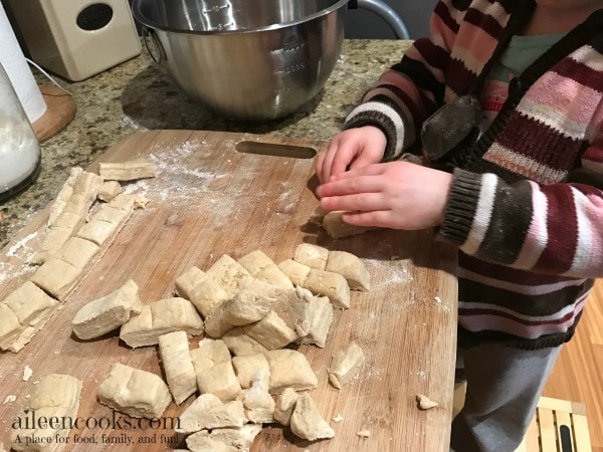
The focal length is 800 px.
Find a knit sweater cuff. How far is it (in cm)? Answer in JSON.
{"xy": [461, 206], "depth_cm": 71.7}
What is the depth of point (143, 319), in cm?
72.6
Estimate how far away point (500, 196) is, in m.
0.71
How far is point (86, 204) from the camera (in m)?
0.85
